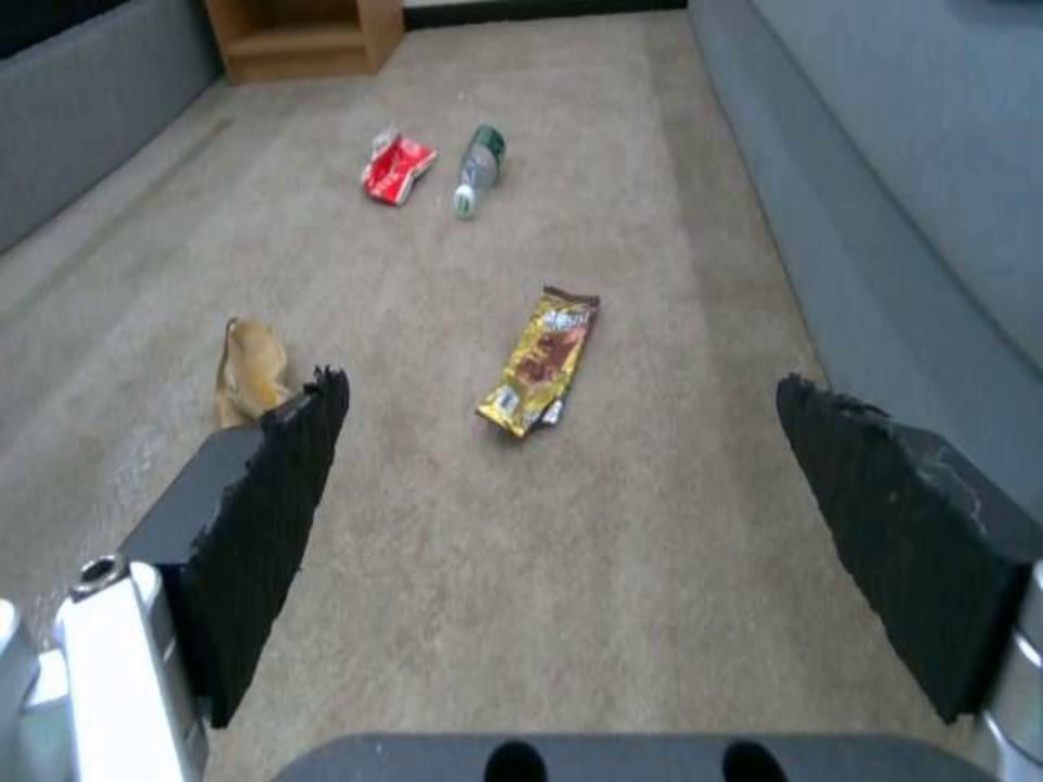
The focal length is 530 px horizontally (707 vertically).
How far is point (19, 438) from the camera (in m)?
0.61
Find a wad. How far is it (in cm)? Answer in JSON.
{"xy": [250, 366], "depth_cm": 57.4}
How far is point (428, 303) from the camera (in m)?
0.71
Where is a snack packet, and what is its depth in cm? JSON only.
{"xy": [540, 360], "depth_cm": 60.4}
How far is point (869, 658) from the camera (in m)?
0.39
